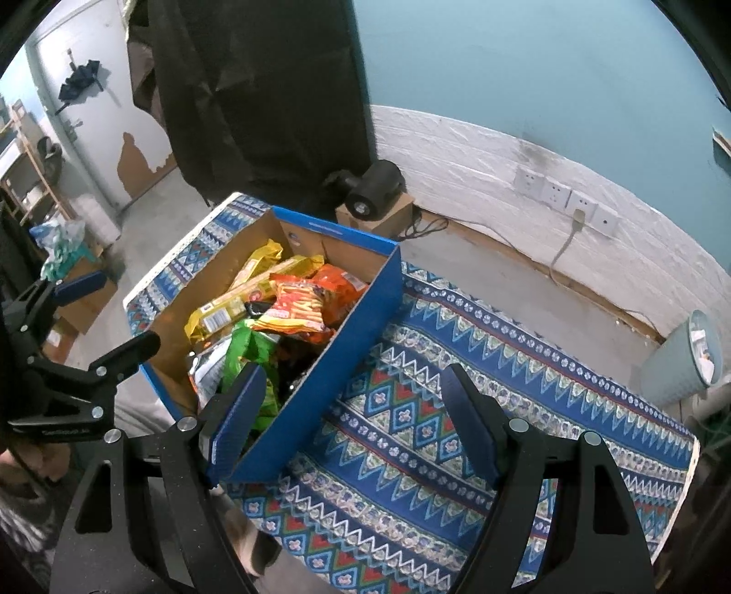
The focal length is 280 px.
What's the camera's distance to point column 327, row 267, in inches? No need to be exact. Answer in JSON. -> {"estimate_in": 16}
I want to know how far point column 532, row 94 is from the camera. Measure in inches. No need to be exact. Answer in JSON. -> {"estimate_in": 18}
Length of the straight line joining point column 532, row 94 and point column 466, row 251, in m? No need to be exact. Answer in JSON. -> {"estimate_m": 0.57}
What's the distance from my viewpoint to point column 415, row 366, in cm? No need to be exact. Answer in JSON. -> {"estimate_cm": 33}
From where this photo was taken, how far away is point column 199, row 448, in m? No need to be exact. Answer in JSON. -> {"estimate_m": 0.07}
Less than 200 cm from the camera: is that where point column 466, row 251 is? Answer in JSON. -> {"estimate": true}
